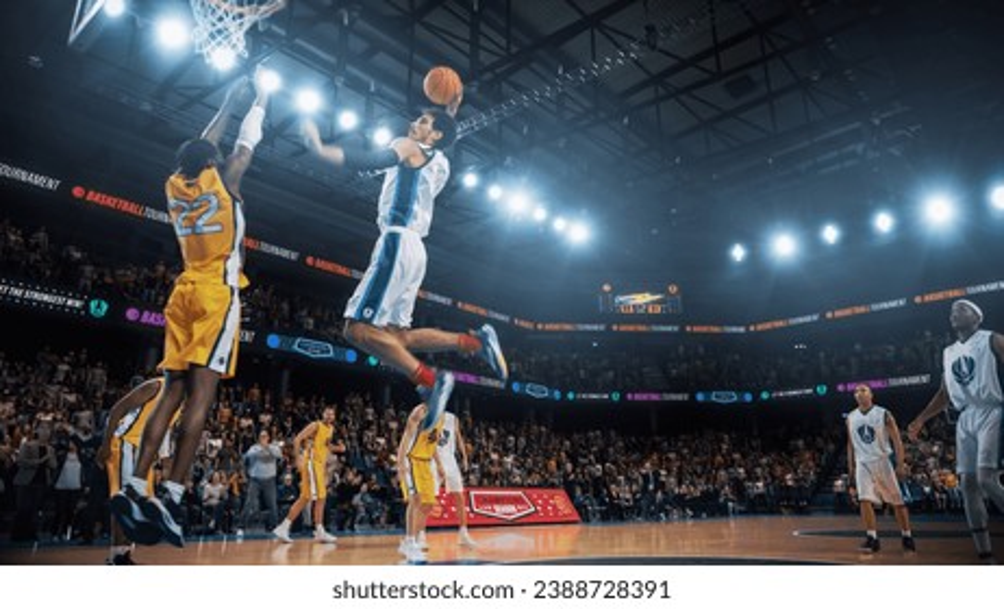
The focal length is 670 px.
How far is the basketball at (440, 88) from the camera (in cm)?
412.9
